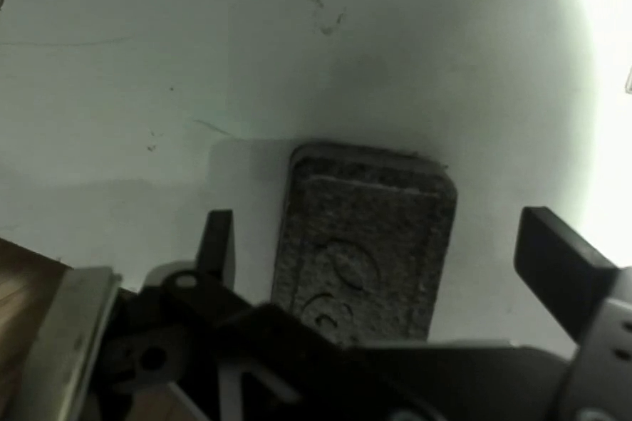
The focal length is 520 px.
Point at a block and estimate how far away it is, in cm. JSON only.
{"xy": [365, 246], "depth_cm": 16.0}
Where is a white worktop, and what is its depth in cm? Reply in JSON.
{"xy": [114, 109], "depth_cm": 18.8}
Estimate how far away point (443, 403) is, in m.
0.082
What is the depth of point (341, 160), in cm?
15.9
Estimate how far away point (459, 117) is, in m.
0.176
